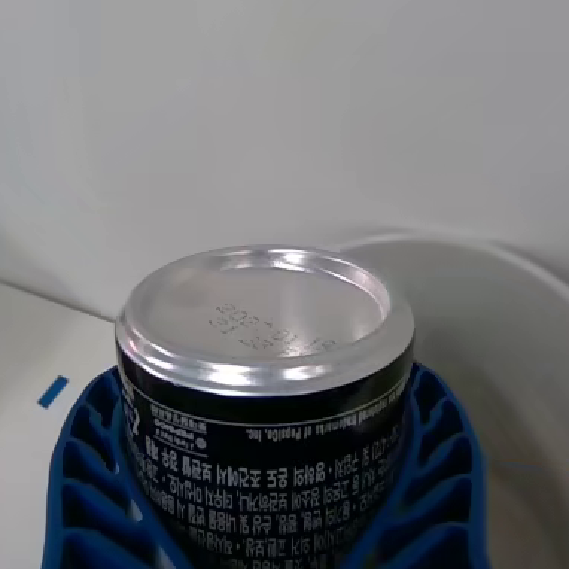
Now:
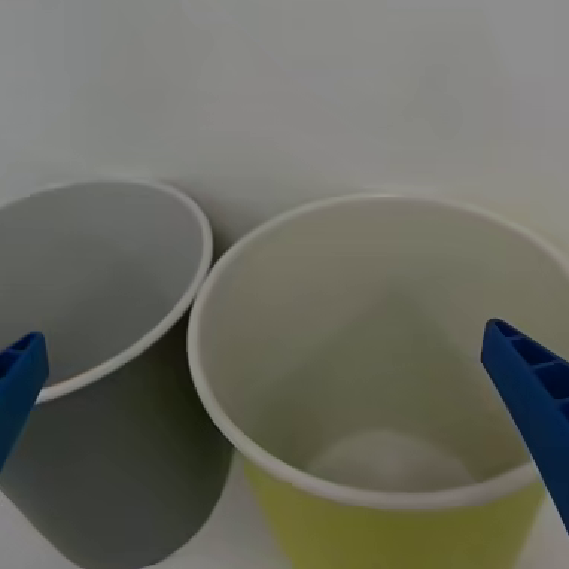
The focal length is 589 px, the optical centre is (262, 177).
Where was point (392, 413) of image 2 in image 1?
out of view
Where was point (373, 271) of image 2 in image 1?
out of view
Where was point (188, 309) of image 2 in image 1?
out of view
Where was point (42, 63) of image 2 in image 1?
[365, 104]
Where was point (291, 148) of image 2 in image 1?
out of view
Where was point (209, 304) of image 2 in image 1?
out of view
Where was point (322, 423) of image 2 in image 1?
out of view
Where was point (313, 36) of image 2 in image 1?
out of view
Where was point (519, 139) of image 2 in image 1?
out of view
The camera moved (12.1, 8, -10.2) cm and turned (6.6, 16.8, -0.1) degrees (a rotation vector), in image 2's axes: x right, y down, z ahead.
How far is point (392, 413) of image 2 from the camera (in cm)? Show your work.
In image 1: out of view, so can't triangulate
Depth by eye ≈ 44.9 cm
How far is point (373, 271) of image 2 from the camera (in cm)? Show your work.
In image 1: out of view, so can't triangulate
Depth by eye ≈ 39.6 cm
